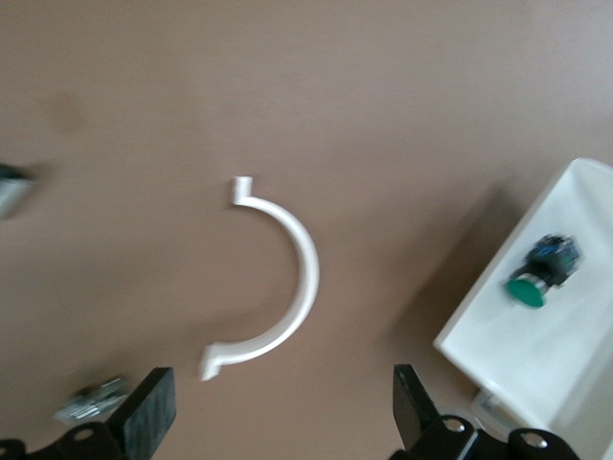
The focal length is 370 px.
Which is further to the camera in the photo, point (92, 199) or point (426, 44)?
point (426, 44)

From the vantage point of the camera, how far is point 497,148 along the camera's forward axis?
451 millimetres

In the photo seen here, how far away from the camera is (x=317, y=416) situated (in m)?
0.421

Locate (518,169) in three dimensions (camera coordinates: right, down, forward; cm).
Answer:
(26.5, -8.2, 46.6)

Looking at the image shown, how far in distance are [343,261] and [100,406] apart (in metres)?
0.266

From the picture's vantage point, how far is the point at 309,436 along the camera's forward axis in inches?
16.61

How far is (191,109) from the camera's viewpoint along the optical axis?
1.087ft

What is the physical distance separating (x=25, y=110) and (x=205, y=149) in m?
0.140

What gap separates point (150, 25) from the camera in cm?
31.1

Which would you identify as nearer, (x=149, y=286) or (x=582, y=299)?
(x=149, y=286)

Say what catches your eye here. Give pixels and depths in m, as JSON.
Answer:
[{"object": "button", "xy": [533, 281], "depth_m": 0.367}, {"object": "drawer", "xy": [536, 354], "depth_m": 0.422}]

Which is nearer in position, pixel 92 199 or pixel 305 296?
pixel 92 199

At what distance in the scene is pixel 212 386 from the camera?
0.375 m

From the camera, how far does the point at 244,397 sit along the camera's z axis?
0.388 metres

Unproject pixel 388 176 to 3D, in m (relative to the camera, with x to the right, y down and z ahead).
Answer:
(0.086, -0.063, 0.407)

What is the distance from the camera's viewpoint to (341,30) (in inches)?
14.41

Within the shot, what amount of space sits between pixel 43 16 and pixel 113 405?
0.330 meters

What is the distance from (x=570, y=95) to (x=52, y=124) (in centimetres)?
58.2
